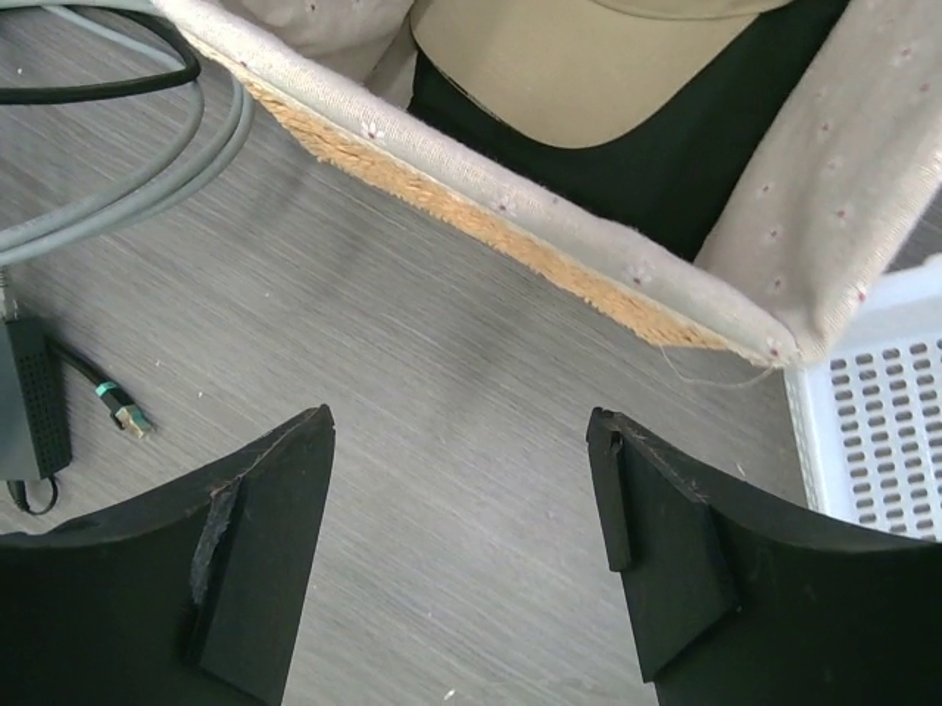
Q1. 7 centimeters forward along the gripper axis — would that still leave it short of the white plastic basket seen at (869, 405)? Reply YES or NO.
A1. YES

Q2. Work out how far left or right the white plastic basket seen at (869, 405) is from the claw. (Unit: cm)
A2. About 24.1 centimeters right.

